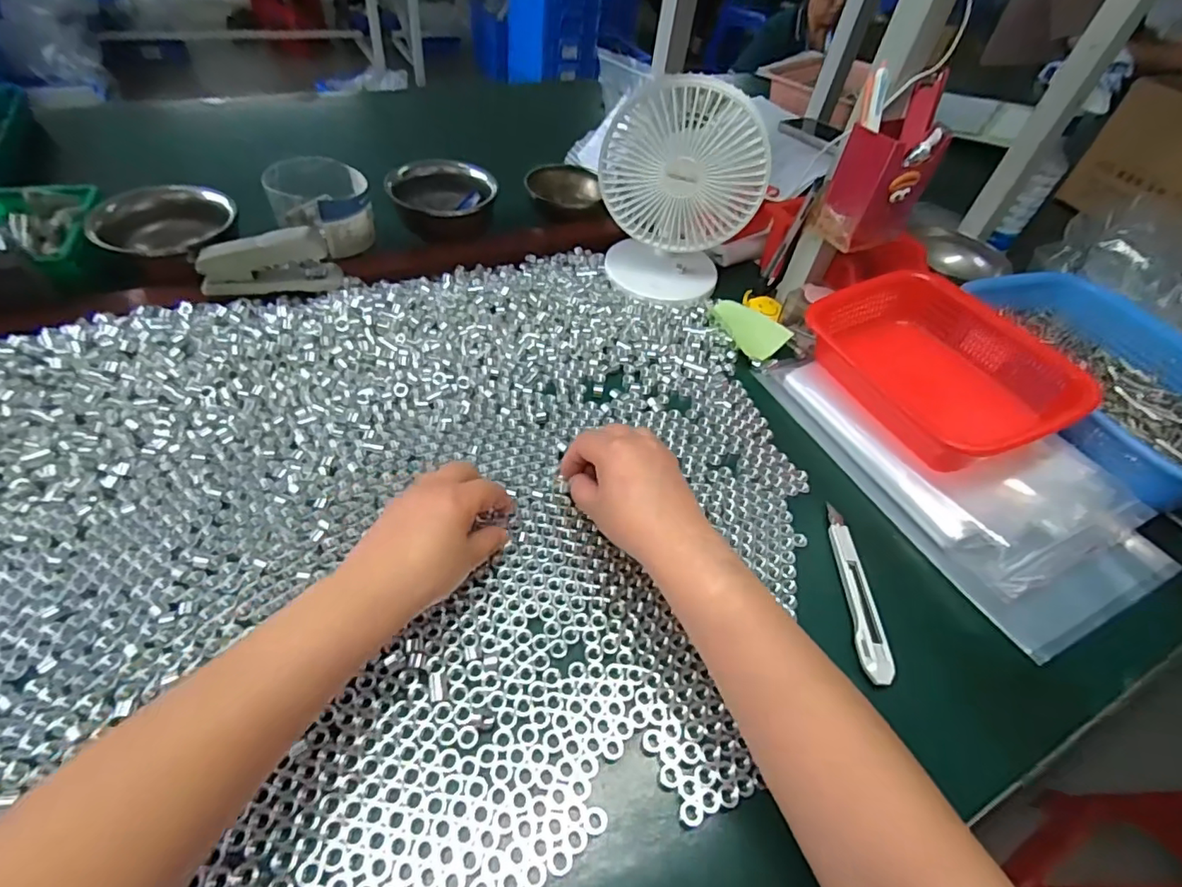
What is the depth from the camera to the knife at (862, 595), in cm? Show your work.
Edge pixels: (826, 504), (887, 686)
Physical size across the line of sight ≈ 14.3 cm
Size in pixels = √((887 - 826)² + (686 - 504)²) = 192 px
Focal length ≈ 560 px
Distance = focal length · physical size / size in pixels = 560 · 14.3 / 192 = 41.7 cm
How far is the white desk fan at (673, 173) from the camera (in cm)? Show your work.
Edge pixels: (684, 74), (684, 302)
Physical size across the line of sight ≈ 23.8 cm
Size in pixels = 302 - 74 = 228 px
Distance = focal length · physical size / size in pixels = 560 · 23.8 / 228 = 58.5 cm
